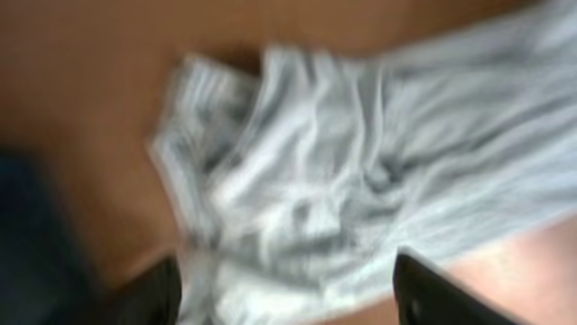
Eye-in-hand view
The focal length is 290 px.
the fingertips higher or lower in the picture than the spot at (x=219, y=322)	higher
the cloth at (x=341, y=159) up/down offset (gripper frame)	3.8 centimeters down
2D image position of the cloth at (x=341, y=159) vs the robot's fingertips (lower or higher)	higher
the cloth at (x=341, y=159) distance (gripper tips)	17.1 centimeters
